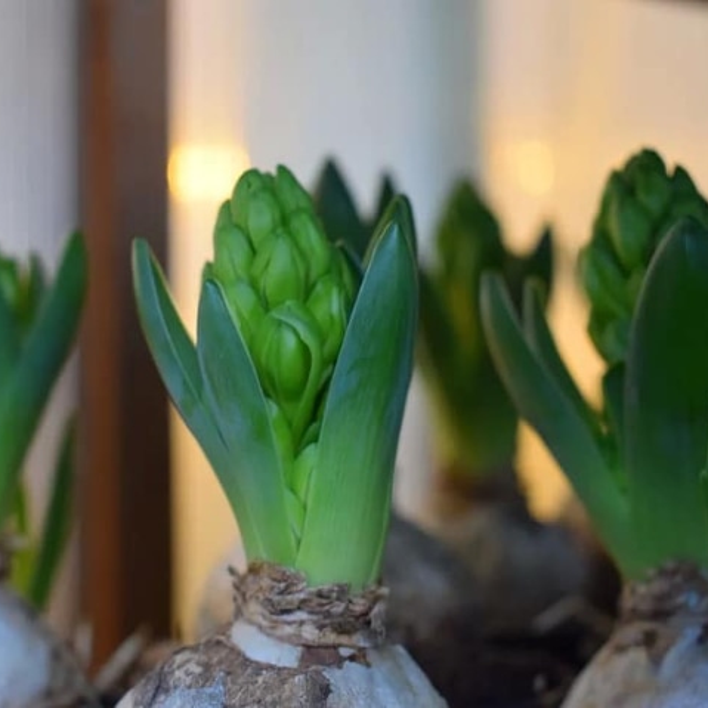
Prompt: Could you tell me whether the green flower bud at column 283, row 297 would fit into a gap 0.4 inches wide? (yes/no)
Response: no

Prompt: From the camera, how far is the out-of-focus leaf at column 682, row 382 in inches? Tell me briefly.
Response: That's 13.4 inches.

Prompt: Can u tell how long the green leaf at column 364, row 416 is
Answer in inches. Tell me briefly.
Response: Best guess, 2.6 inches.

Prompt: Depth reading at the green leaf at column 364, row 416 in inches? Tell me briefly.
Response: I'd say 12.4 inches.

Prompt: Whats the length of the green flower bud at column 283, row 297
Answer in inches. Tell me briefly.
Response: It measures roughly 2.4 inches.

